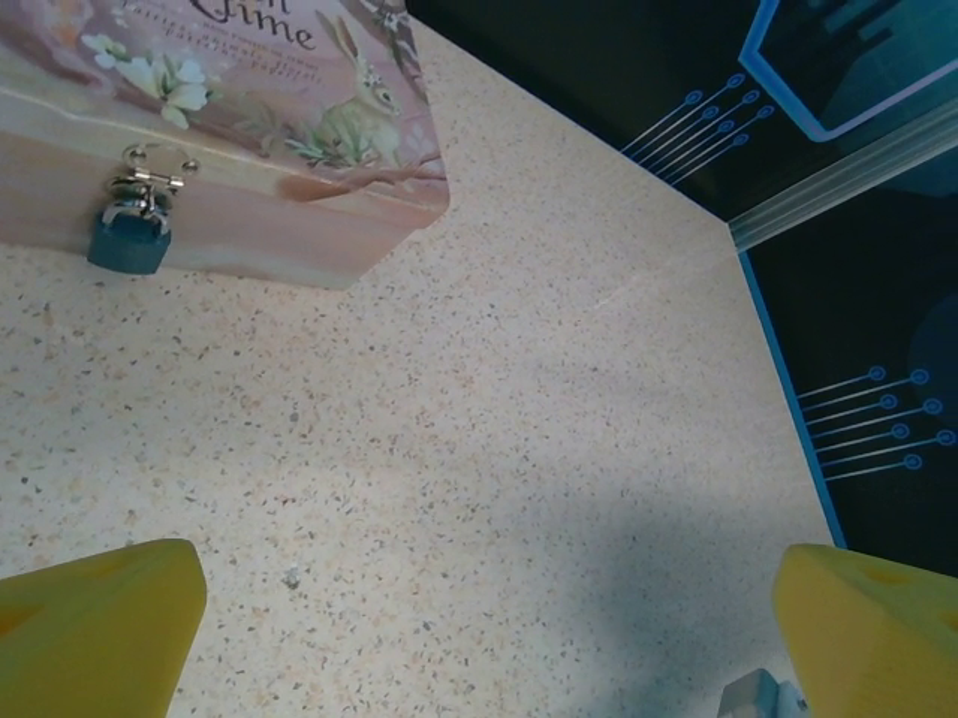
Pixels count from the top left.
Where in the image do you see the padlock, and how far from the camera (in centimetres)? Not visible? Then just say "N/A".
(130, 240), 21.4 cm
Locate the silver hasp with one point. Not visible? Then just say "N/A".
(147, 177)
